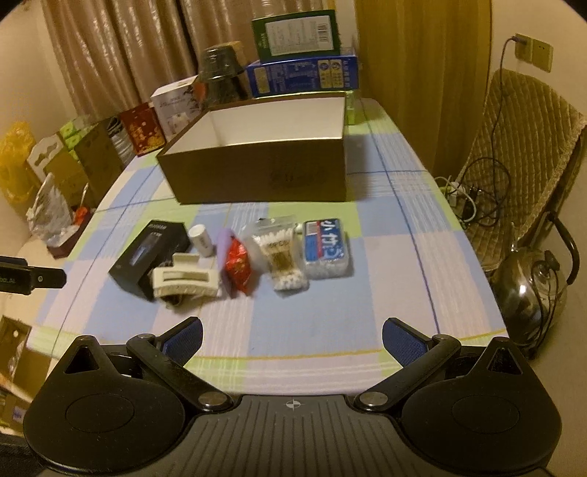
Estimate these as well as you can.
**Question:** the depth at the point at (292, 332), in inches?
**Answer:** 12.2 inches

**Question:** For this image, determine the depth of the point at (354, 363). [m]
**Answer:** 0.273 meters

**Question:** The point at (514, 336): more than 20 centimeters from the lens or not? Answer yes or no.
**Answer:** Yes

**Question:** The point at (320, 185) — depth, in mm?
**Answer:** 438 millimeters

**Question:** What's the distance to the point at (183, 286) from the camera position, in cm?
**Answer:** 32.7 centimeters

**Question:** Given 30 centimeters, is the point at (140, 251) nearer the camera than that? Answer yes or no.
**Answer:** No

